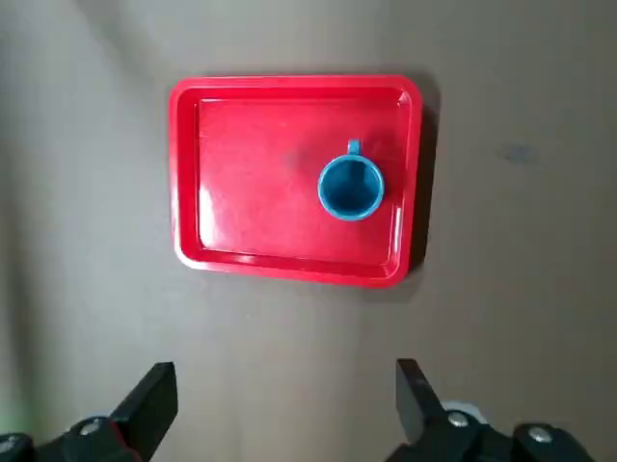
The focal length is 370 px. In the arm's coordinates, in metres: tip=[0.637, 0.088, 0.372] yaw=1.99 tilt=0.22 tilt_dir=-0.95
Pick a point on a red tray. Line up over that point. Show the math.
Red tray: pixel (241, 220)
Spot straight below the gripper: (362, 230)
Gap right in the image ≈ -0.175 m
Gap up in the image ≈ 0.010 m
Image right, in the arm's axes = (cos(yaw), sin(yaw)) = (cos(1.99), sin(1.99)) = (-0.407, 0.913)
Image up, in the arm's axes = (-sin(yaw), cos(yaw)) = (-0.913, -0.407)
Move = gap right · image right + gap up · image up = -0.175 · (-0.407, 0.913) + 0.010 · (-0.913, -0.407) = (0.062, -0.164) m
New position = tip + move = (0.637, 0.088) + (0.062, -0.164) = (0.699, -0.076) m
Distance to move = √(0.062² + (-0.164)²) = 0.175 m
Lined up before the move (within 0.02 m)? 0.175 ≥ 0.02, so no
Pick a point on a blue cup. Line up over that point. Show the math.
Blue cup: pixel (350, 187)
Spot straight below the gripper: (362, 230)
Gap right in the image ≈ -0.016 m
Gap up in the image ≈ 0.059 m
Image right, in the arm's axes = (cos(yaw), sin(yaw)) = (cos(1.99), sin(1.99)) = (-0.407, 0.913)
Image up, in the arm's axes = (-sin(yaw), cos(yaw)) = (-0.913, -0.407)
Move = gap right · image right + gap up · image up = -0.016 · (-0.407, 0.913) + 0.059 · (-0.913, -0.407) = (-0.047, -0.039) m
New position = tip + move = (0.637, 0.088) + (-0.047, -0.039) = (0.590, 0.049) m
Distance to move = √((-0.047)² + (-0.039)²) = 0.061 m
Lined up before the move (within 0.02 m)? 0.061 ≥ 0.02, so no
